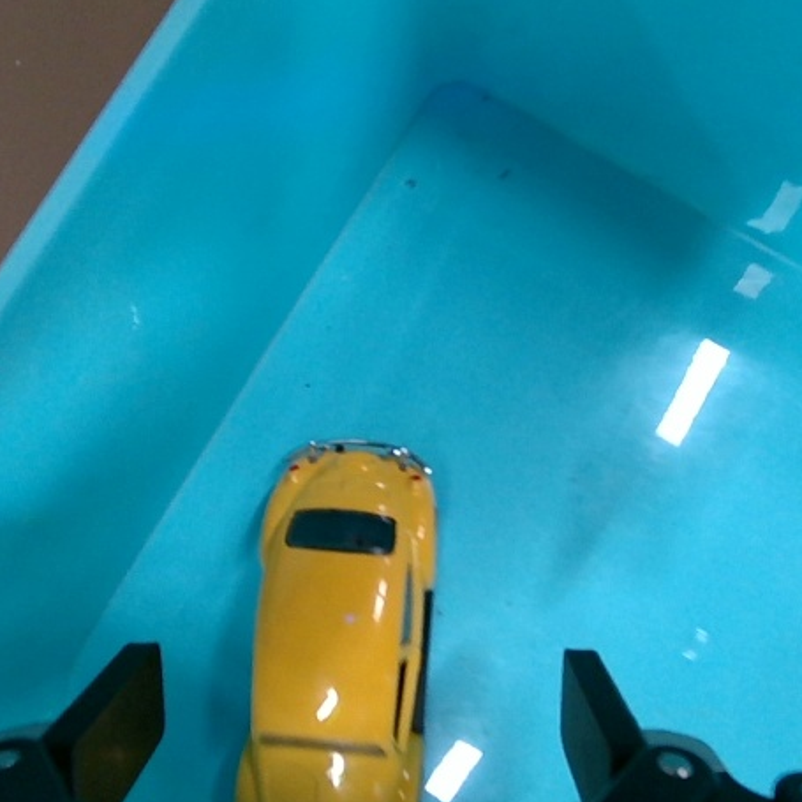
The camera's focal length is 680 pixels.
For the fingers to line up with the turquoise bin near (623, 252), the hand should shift 7.4 cm to the right.
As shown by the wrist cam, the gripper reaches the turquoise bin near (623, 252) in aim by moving up.
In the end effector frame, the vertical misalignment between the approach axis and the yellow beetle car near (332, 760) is 1.9 cm down.
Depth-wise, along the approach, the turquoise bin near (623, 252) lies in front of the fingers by 5.2 cm.
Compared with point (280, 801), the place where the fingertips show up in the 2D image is higher.
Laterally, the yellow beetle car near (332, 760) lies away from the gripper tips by 0.8 cm to the left.
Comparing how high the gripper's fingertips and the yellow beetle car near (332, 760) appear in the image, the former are higher.
